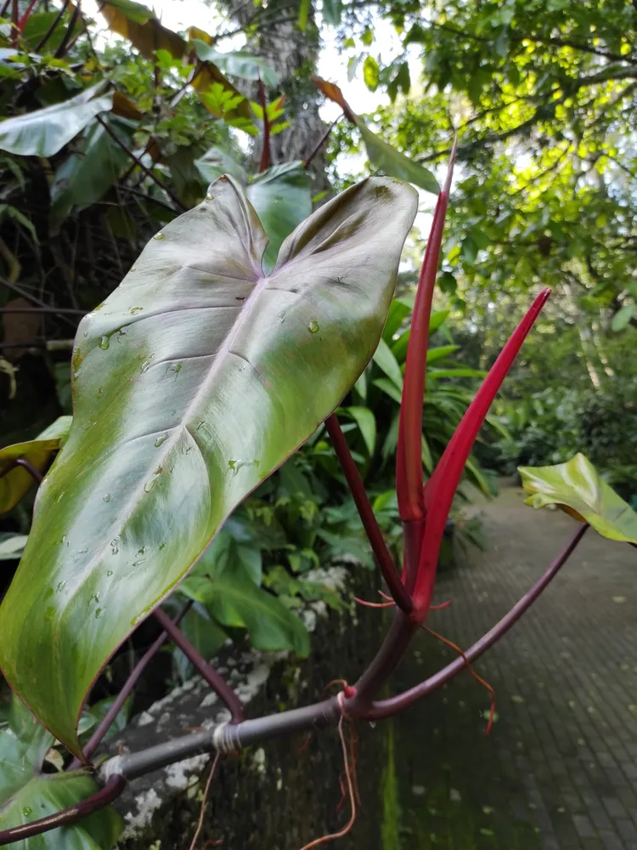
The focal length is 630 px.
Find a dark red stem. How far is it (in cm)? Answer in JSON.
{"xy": [478, 644], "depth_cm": 28.4}
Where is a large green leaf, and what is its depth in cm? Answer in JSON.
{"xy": [245, 606], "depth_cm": 46.1}
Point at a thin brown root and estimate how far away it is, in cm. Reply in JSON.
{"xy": [470, 671], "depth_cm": 29.8}
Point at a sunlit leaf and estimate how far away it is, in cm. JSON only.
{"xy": [381, 147], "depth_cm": 44.0}
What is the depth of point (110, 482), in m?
0.19
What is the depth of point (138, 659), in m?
0.55
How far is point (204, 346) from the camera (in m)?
0.22
